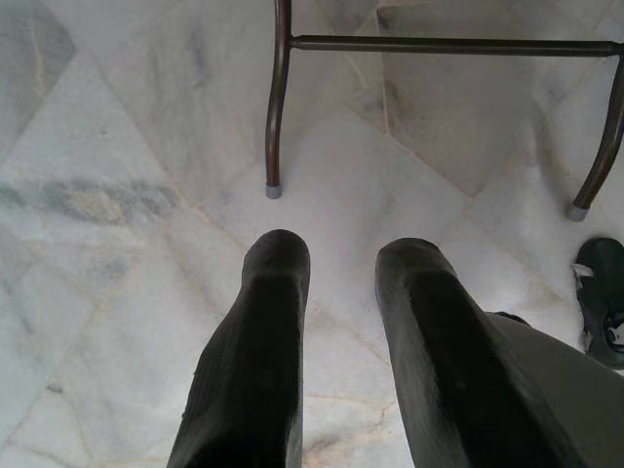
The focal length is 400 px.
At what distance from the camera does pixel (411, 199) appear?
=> roughly 61.9 cm
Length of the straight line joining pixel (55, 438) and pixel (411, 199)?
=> roughly 75.9 cm
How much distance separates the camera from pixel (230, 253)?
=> roughly 65.9 cm
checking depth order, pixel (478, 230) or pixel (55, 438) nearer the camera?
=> pixel (478, 230)
